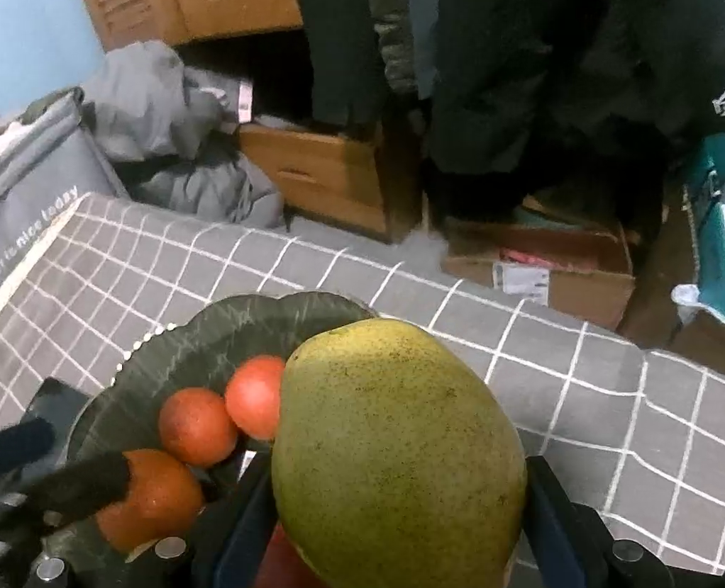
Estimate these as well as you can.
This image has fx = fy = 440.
Q1. Along the viewing direction, how far away is the pear at (400, 469)?
A1. 7.8 cm

Q2. Estimate how far from the lens the spot at (130, 261) is.
A2. 35.4 cm

Q3. How far back from the lens is the spot at (596, 365)?
A3. 20.3 cm

